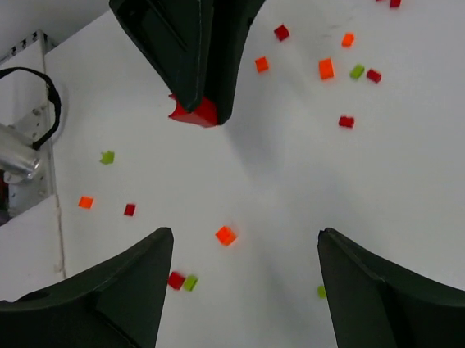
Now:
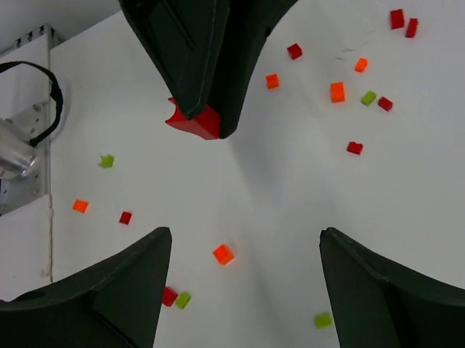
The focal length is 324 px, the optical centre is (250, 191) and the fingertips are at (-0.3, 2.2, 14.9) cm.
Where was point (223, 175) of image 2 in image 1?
[221, 160]
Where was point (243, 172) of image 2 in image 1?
[240, 155]
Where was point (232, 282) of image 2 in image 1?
[236, 262]
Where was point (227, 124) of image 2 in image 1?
[222, 112]
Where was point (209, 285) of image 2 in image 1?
[214, 266]
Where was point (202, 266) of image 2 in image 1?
[206, 248]
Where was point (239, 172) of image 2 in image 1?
[236, 155]
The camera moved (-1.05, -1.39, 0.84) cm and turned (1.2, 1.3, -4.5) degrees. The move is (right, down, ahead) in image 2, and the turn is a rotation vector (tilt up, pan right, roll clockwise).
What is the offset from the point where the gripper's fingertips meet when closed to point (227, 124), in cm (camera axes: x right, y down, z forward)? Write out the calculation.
In image 1: (222, 112)
Lens distortion: small
With the camera's turn undone = (222, 112) rotated by (-1.2, -1.3, 4.5) degrees = (221, 117)
Disparity in y = 117 - 124 = -7 px, too small to triangulate
Estimated depth ≈ 20.7 cm
Right of the camera = (x - centre x) * depth / focal length = (227 - 250) * 20.7 / 324 = -1.5 cm
Down from the camera = (y - centre y) * depth / focal length = (124 - 191) * 20.7 / 324 = -4.3 cm
Offset = (right, down, depth) - fingertips = (-1.5, -4.3, 20.7) - (-0.3, 2.2, 14.9) = (-1.2, -6.5, 5.8) cm
Would the fingertips close on that exact spot? no
